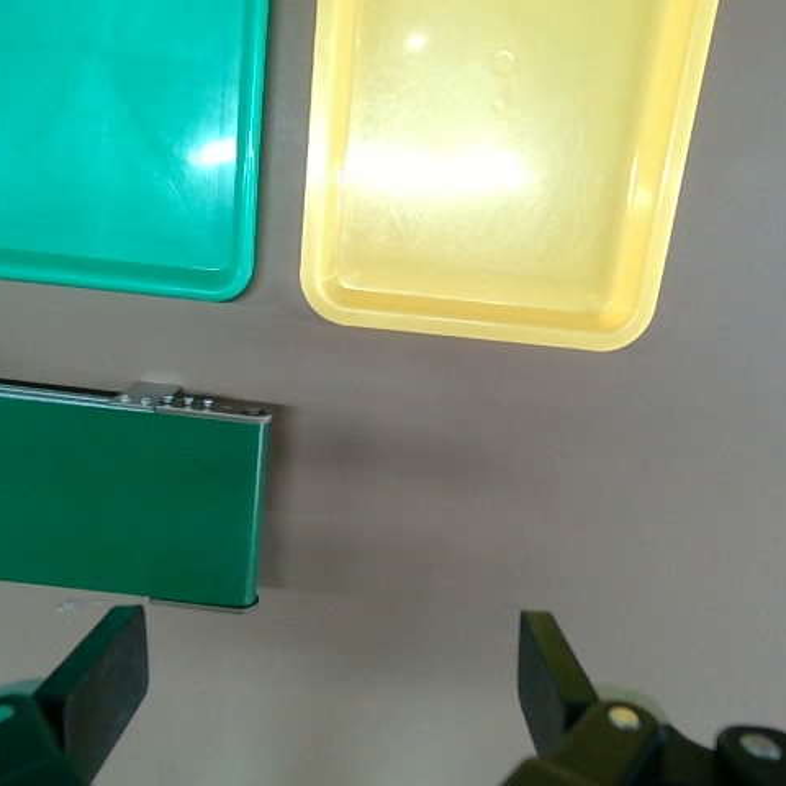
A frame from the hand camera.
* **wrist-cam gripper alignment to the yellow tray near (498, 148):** 0.101 m right, 0.206 m up
